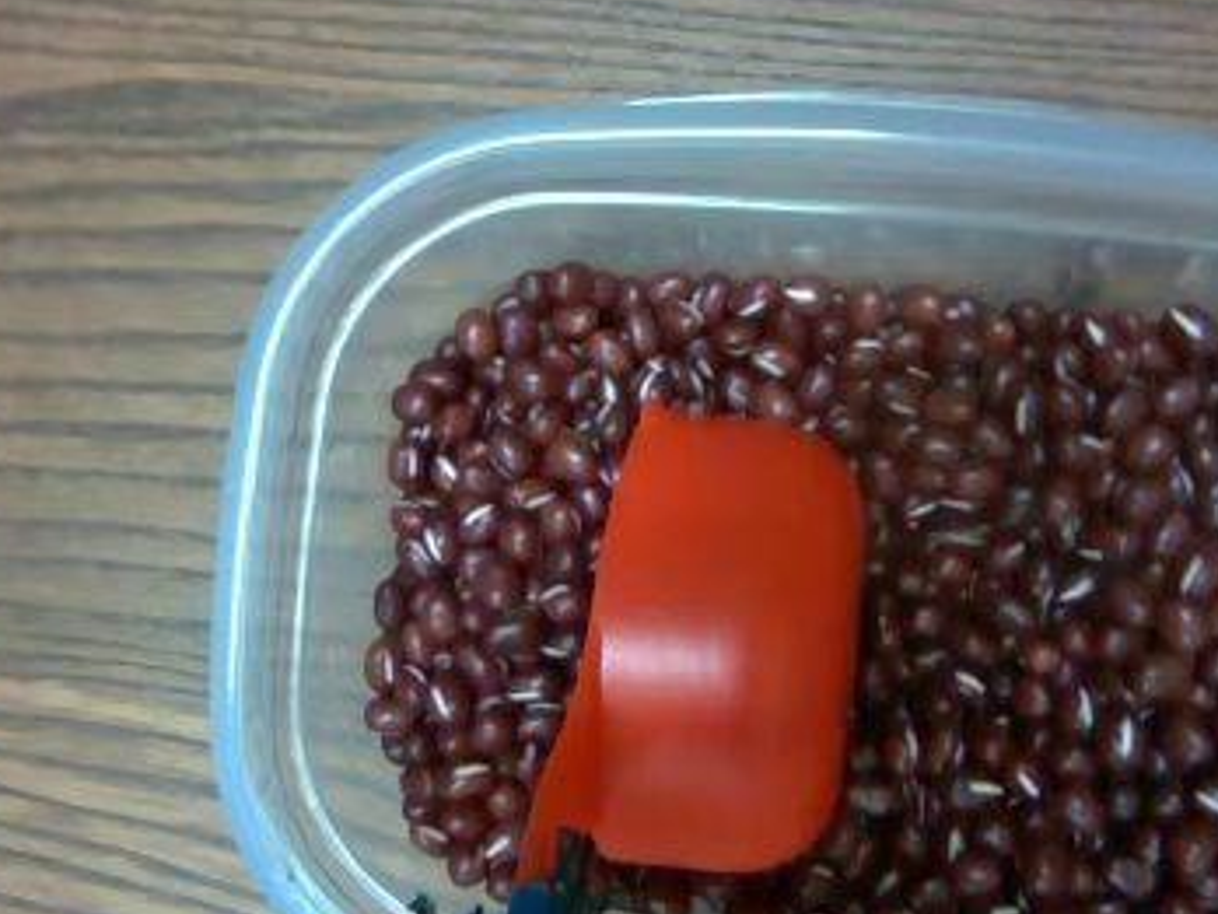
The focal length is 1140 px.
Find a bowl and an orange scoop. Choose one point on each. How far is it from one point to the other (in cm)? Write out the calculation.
Bowl: pixel (992, 201), depth ~ 13.3 cm
Orange scoop: pixel (701, 737), depth ~ 13.5 cm
Difference in the image plane ~ 7.2 cm
Depth difference = 13.5 - 13.3 = 0.2 cm
Distance = sqrt(difference in the image plane**2 + depth difference**2) = sqrt(7.2**2 + 0.2**2) = 7.2 cm
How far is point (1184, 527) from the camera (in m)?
0.151
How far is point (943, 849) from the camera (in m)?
0.154
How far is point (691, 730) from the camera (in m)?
0.134
